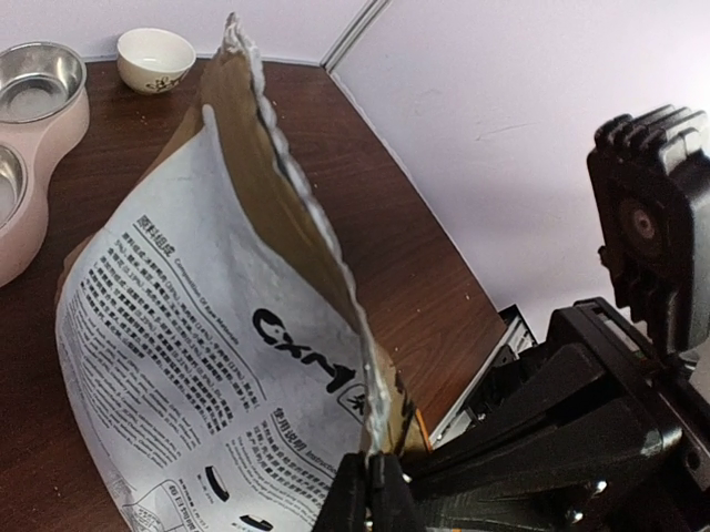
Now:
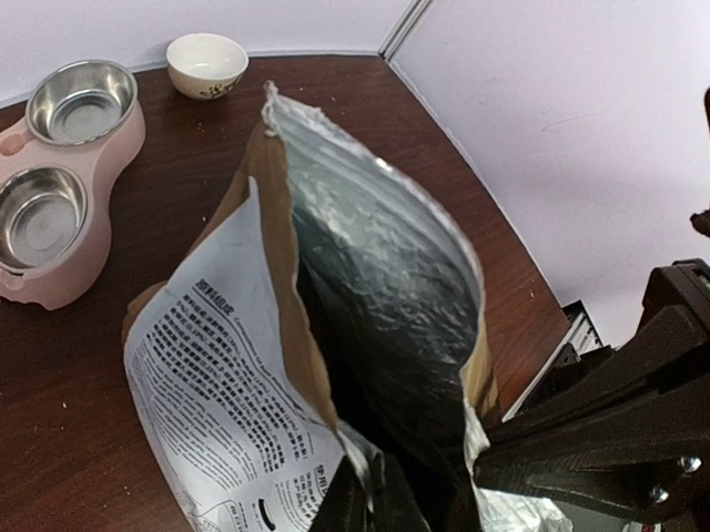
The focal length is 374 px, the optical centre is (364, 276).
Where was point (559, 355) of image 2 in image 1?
[497, 355]
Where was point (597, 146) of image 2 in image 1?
[530, 154]
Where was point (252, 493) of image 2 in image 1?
[196, 463]
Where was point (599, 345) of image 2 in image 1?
[536, 345]
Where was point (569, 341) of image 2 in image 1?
[506, 343]
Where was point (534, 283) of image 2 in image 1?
[469, 286]
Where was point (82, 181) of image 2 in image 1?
[24, 159]
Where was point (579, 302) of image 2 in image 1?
[514, 306]
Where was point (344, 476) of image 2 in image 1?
on the gripper
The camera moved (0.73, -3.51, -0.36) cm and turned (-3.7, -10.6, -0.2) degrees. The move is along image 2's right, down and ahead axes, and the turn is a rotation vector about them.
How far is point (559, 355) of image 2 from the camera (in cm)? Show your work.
Match in image 1: (497, 355)
Lens distortion: too large to triangulate
Depth ~ 59.1 cm
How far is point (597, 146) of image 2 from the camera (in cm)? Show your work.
Match in image 1: (530, 154)
Lens distortion: too large to triangulate
Depth ~ 54.8 cm
